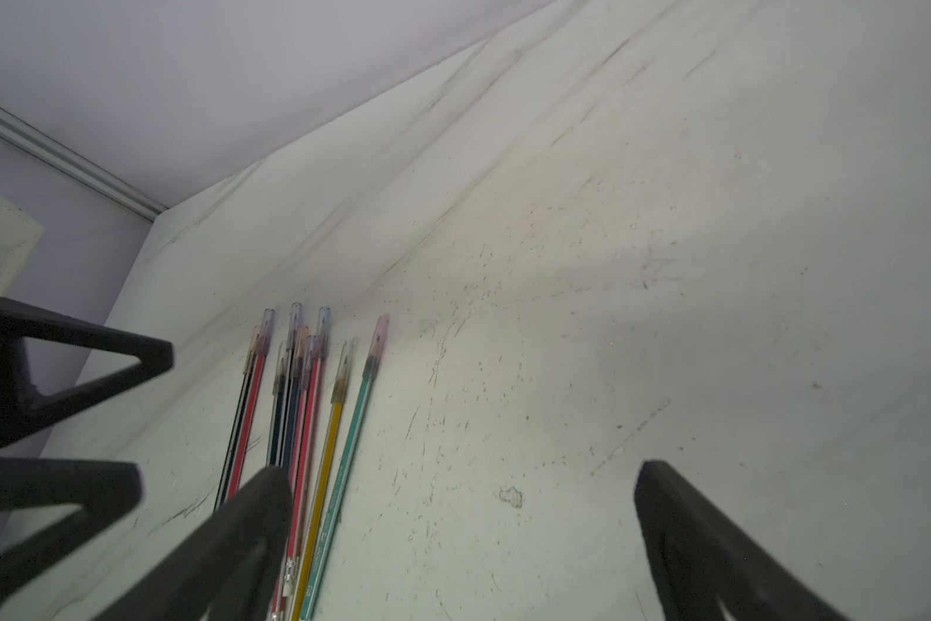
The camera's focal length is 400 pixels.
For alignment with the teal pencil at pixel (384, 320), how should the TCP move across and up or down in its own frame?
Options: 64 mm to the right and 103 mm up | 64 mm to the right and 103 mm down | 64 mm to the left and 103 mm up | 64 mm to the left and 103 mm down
64 mm to the left and 103 mm down
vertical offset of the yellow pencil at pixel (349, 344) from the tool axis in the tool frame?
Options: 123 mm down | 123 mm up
123 mm down
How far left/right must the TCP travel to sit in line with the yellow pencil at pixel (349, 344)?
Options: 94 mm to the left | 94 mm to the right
94 mm to the left
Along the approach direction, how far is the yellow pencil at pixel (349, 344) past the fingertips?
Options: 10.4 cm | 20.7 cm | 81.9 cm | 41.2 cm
20.7 cm
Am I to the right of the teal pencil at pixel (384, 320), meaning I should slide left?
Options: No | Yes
Yes
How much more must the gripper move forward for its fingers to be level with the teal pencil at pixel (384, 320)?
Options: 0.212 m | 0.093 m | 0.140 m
0.212 m
